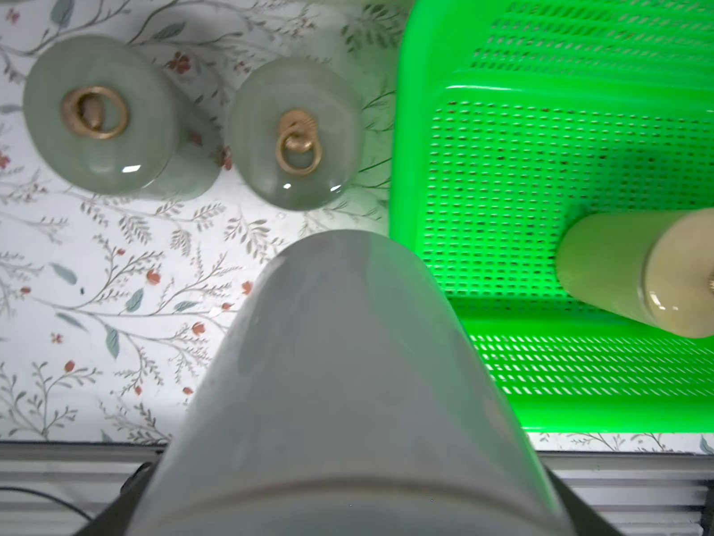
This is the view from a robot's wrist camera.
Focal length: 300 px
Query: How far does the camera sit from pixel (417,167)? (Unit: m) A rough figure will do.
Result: 0.17
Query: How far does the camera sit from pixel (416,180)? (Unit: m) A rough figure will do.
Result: 0.17
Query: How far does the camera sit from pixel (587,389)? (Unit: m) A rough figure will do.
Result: 0.21
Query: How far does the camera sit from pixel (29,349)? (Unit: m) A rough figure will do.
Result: 0.27
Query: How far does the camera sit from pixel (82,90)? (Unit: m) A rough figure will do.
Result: 0.16
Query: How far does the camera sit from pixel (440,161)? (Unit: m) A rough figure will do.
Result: 0.26
